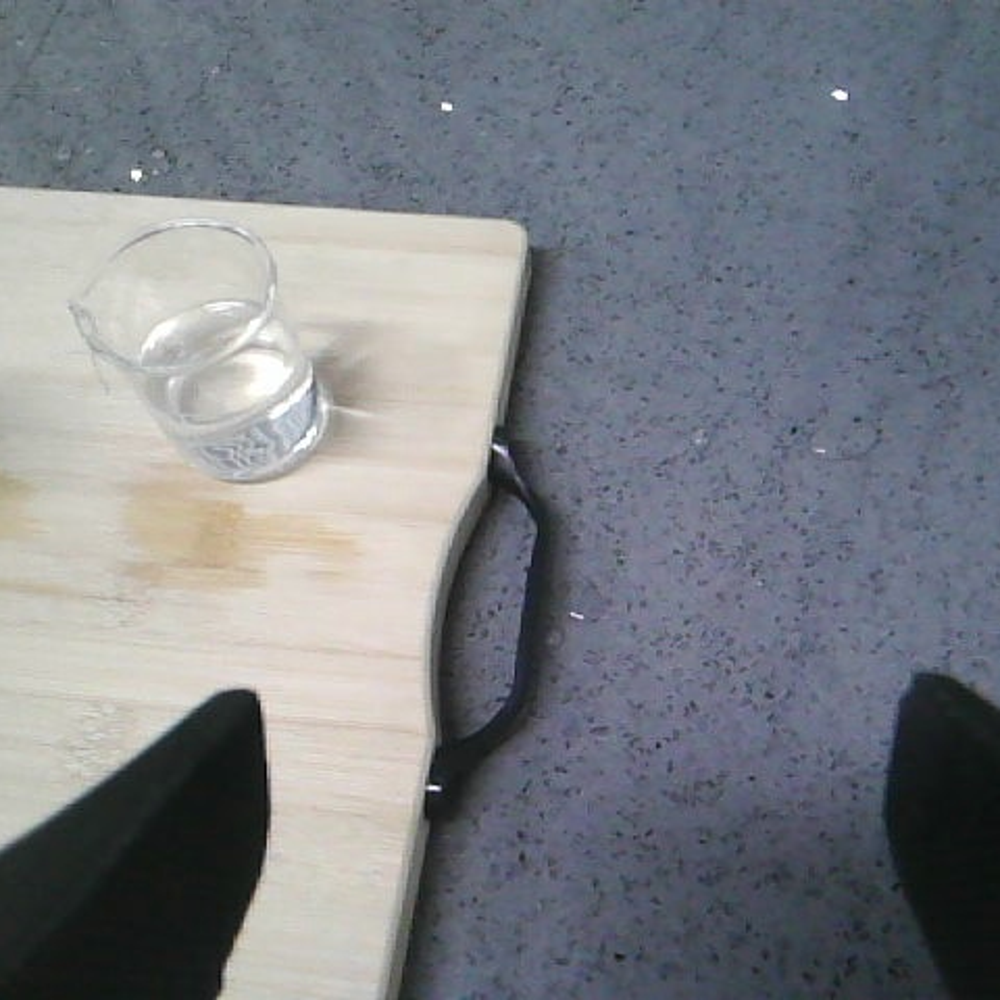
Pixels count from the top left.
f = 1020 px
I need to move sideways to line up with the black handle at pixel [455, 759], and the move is 0.033 m to the left.
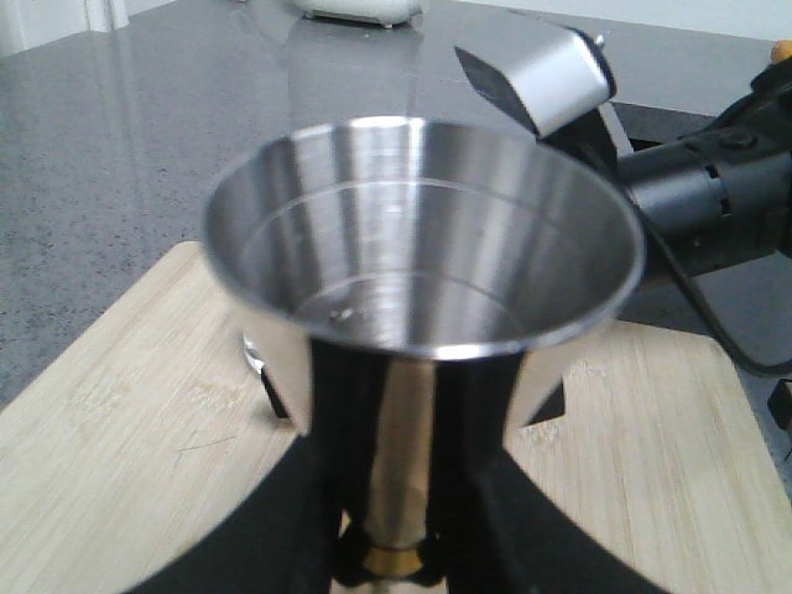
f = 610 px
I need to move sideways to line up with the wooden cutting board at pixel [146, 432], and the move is 0.086 m to the left.
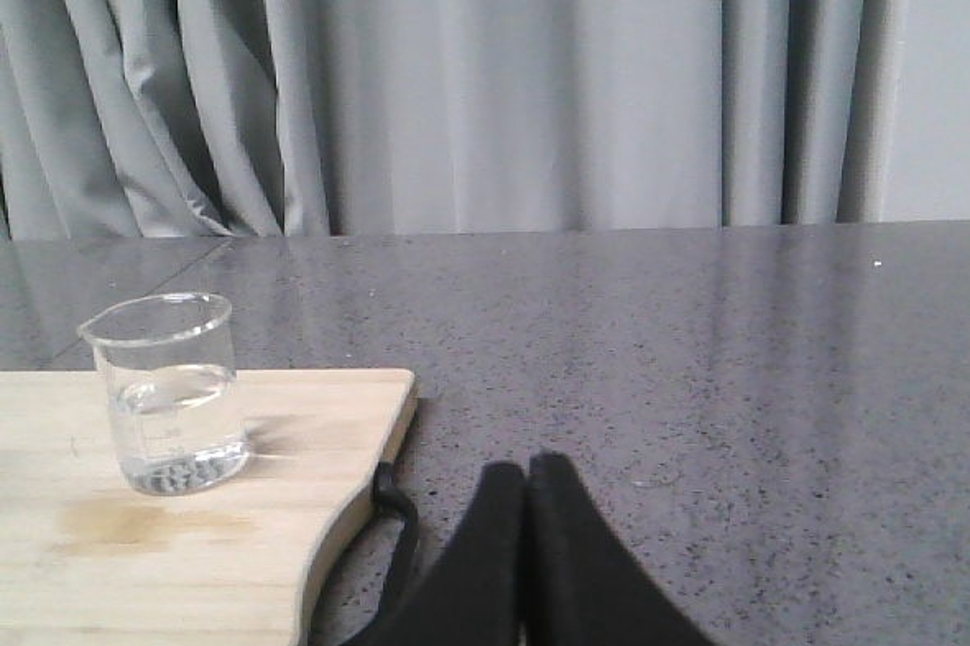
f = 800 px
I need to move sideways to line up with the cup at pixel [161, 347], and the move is 0.124 m to the left.
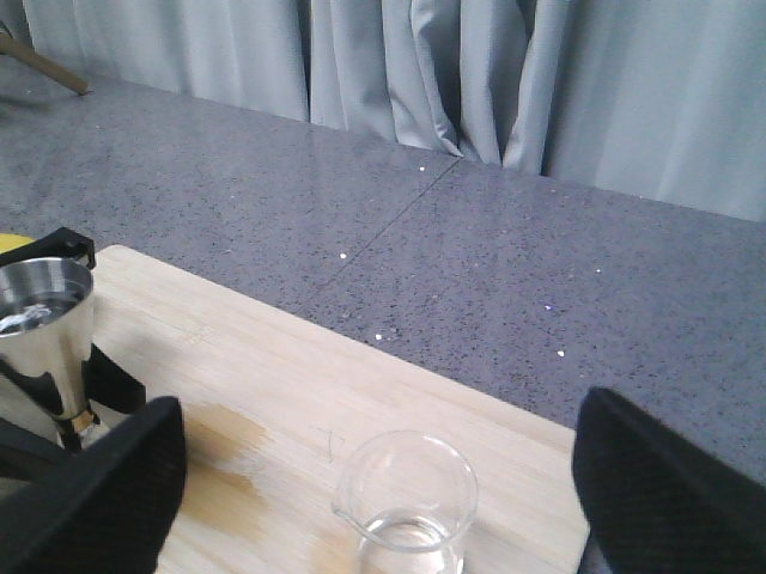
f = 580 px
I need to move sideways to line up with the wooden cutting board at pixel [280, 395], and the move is 0.058 m to the left.
